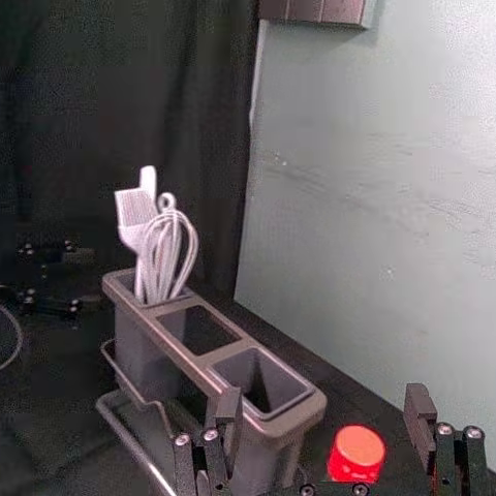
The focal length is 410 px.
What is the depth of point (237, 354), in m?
0.307
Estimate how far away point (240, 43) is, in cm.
88.7
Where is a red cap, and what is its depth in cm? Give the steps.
Pixel: (357, 447)
Endpoints: (331, 449), (385, 460)
Span in the image = √((385 - 331)² + (460 - 449)²) = 55 px
True span ≈ 3.1 cm
Depth = focal length × true span / span in the image = 410 × 3.1 / 55 = 23.1 cm
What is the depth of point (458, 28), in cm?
66.0
